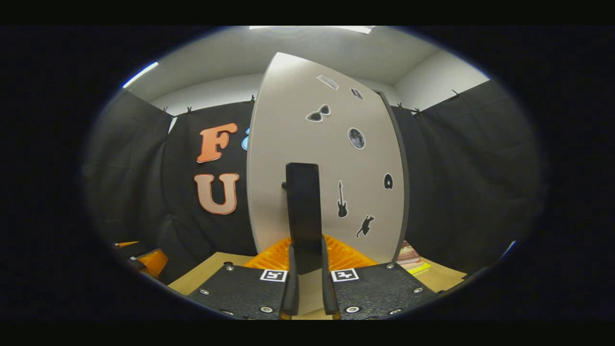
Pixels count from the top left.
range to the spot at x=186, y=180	76.1 cm
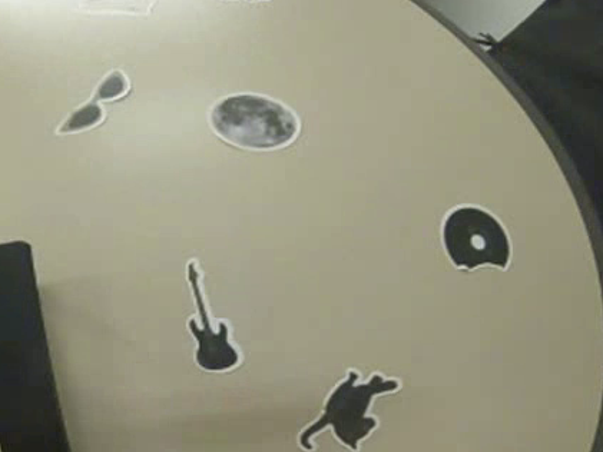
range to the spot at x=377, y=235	21.5 cm
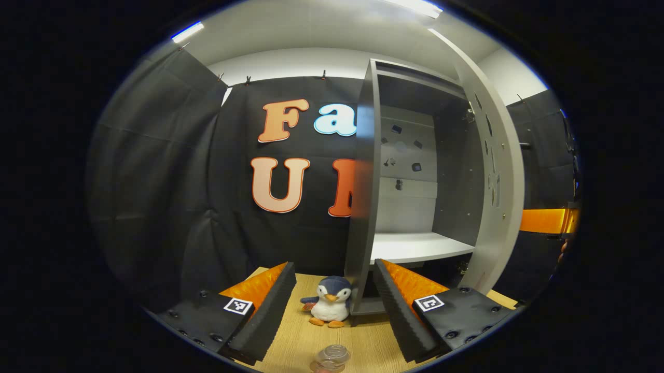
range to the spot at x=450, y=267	39.5 cm
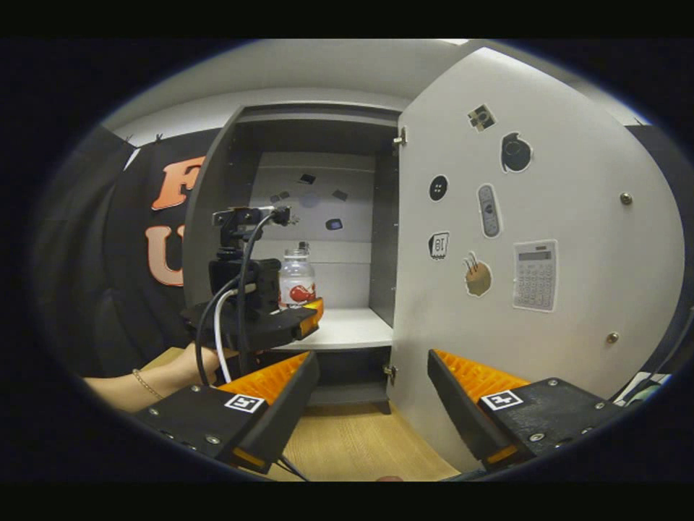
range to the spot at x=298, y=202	68.6 cm
